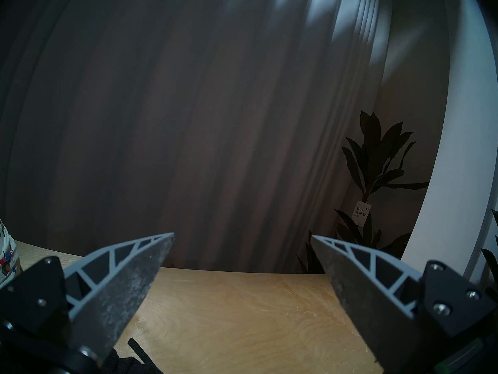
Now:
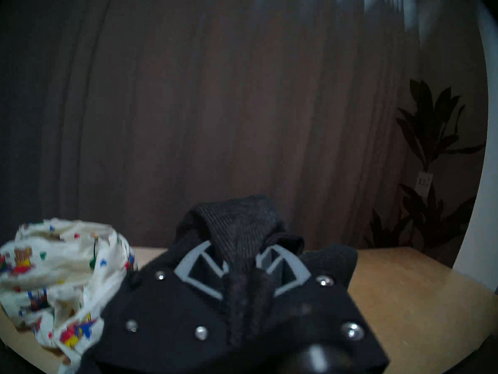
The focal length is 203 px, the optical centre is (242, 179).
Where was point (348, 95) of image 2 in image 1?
[298, 118]
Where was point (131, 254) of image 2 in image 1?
[9, 251]
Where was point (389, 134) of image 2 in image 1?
[335, 161]
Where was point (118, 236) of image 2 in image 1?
[2, 229]
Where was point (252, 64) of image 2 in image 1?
[206, 70]
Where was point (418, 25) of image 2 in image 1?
[385, 60]
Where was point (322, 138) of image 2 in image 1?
[267, 156]
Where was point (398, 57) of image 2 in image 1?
[355, 89]
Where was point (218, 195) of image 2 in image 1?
[151, 199]
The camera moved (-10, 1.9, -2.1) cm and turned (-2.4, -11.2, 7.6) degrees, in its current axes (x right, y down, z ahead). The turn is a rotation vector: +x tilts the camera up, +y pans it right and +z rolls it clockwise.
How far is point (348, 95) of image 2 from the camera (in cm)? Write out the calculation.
In image 1: (298, 118)
Lens distortion: too large to triangulate
Depth ≈ 102.6 cm
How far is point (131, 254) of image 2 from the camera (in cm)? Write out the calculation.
In image 1: (9, 251)
Lens distortion: too large to triangulate
Depth ≈ 28.3 cm
